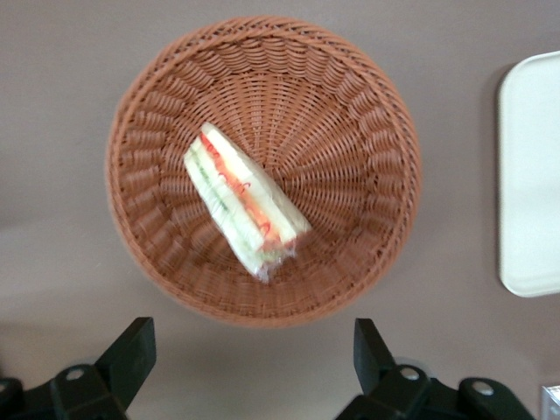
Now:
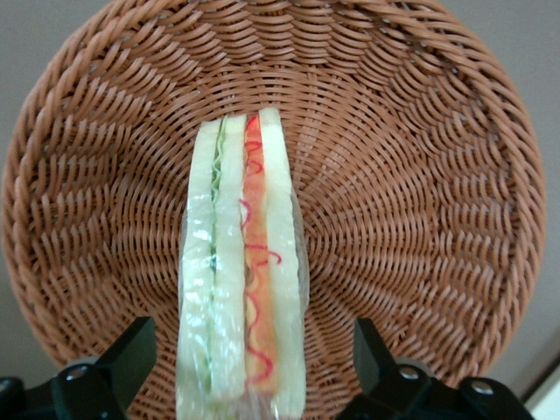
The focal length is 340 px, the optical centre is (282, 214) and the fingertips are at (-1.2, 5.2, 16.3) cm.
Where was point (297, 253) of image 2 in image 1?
[256, 177]
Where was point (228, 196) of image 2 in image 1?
[212, 176]
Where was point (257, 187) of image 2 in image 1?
[221, 162]
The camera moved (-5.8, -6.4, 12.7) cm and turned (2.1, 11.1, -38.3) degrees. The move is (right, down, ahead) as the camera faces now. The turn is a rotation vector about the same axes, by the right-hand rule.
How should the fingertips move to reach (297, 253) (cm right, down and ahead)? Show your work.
Match in image 1: (256, 177)
Lens distortion: small
Without the rotation = (256, 177) rotated by (-2.1, -11.1, 38.3) degrees = (219, 158)
Shift in y = 158 - 253 = -95 px
Pixels from centre = 158 - 214 = -56 px
Depth = (focal length × move down - pixels from centre × move ahead) / shift = (340 × (-6.4) - (-56) × 12.7) / (-95) = (-2176 - (-711.2)) / (-95) = -1464.8 / (-95) = 15.4 cm
Right of the camera = (x - centre x) × depth / focal length = (297 - 282) × 15.4 / 340 = 0.7 cm
Down from the camera = (y - centre y) × depth / focal length = (253 - 214) × 15.4 / 340 = 1.8 cm
Offset = (right, down, depth) - fingertips = (0.7, 1.8, 15.4) - (-1.2, 5.2, 16.3) = (1.9, -3.4, -0.9) cm
Between the fingers? no
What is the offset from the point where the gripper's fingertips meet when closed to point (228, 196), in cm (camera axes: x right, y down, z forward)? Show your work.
Match in image 1: (212, 176)
Lens distortion: small
Without the rotation = (212, 176) rotated by (-2.1, -11.1, 38.3) degrees = (183, 128)
Shift in y = 128 - 196 = -68 px
Pixels from centre = 128 - 214 = -86 px
Depth = (focal length × move down - pixels from centre × move ahead) / shift = (340 × (-6.4) - (-86) × 12.7) / (-68) = (-2176 - (-1092.2)) / (-68) = -1083.8 / (-68) = 15.9 cm
Right of the camera = (x - centre x) × depth / focal length = (228 - 282) × 15.9 / 340 = -2.5 cm
Down from the camera = (y - centre y) × depth / focal length = (196 - 214) × 15.9 / 340 = -0.8 cm
Offset = (right, down, depth) - fingertips = (-2.5, -0.8, 15.9) - (-1.2, 5.2, 16.3) = (-1.3, -6.0, -0.4) cm
Between the fingers? no
